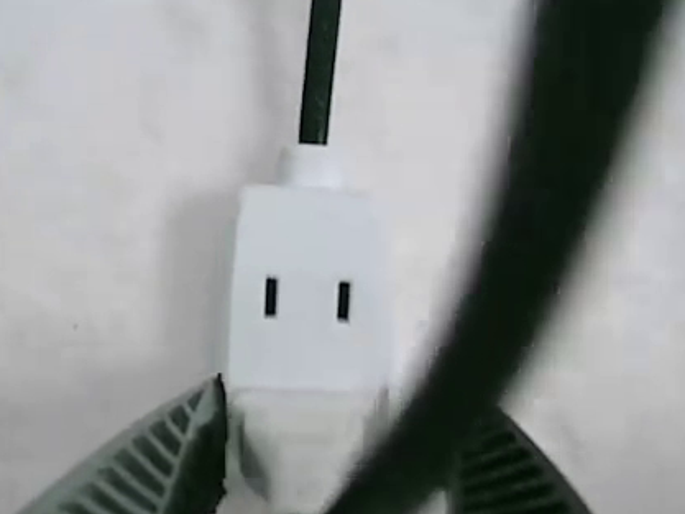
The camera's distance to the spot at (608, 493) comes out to 160 millimetres.
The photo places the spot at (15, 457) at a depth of 142 millimetres.
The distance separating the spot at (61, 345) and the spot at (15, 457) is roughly 23 millimetres.
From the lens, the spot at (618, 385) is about 159 millimetres away.
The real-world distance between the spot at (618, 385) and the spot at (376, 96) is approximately 77 millimetres.
